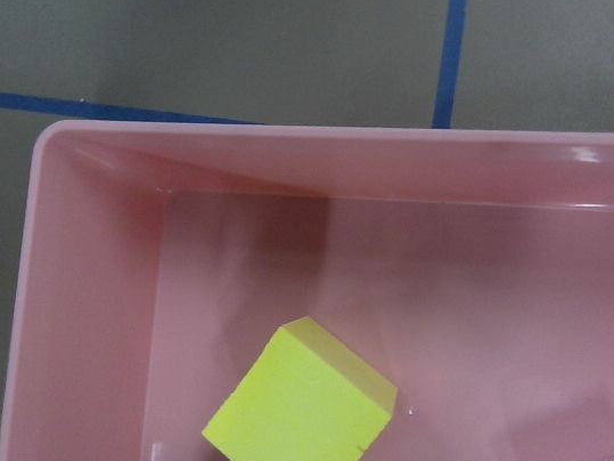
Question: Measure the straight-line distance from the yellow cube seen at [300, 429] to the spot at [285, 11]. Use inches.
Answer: 9.0 in

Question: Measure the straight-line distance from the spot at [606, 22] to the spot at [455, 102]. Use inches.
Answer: 3.4 in

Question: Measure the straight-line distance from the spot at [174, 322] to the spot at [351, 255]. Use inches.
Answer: 4.2 in

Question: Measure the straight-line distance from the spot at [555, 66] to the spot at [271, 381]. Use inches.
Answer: 8.5 in

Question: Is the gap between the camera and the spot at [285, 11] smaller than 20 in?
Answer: yes

